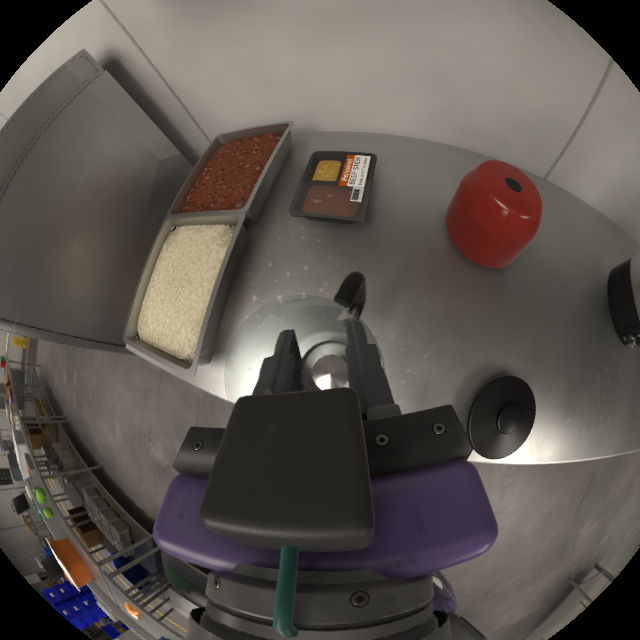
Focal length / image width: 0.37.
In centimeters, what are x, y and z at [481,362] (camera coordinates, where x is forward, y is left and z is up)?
(33.4, -27.5, -7.2)

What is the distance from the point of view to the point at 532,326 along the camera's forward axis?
320 millimetres

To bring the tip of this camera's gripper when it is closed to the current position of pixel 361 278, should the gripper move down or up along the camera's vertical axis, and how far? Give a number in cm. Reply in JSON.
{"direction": "up", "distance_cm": 5.5}

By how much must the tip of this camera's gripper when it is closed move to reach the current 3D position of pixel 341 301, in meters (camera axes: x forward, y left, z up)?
(0.057, -0.017, 0.032)

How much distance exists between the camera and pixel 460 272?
0.371m

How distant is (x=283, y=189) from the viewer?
48.6cm

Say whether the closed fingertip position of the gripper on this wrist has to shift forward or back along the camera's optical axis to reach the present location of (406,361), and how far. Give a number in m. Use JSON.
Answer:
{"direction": "forward", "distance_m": 0.205}

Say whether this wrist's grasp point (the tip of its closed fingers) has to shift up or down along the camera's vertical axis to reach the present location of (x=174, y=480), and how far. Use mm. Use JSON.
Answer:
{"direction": "down", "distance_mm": 35}

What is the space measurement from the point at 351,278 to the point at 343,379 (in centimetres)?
18.6

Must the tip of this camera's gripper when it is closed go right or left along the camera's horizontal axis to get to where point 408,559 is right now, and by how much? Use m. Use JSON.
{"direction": "right", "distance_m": 0.017}

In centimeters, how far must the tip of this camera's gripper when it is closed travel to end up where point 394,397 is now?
25.5

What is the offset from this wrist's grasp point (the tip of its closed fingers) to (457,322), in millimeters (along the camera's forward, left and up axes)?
(199, -232, 11)

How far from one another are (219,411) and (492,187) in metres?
1.582

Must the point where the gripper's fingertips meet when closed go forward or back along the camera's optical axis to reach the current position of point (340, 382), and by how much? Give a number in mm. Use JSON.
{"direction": "forward", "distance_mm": 191}

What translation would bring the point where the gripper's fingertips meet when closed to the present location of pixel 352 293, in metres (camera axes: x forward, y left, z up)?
(0.055, -0.027, 0.039)

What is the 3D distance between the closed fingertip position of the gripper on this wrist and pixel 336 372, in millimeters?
205

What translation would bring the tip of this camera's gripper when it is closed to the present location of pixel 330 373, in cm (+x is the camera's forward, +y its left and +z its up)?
(19.4, -1.4, -6.6)

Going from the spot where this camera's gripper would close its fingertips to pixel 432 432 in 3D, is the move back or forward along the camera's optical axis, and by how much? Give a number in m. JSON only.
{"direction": "back", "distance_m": 0.099}

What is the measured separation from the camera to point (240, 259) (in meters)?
0.462
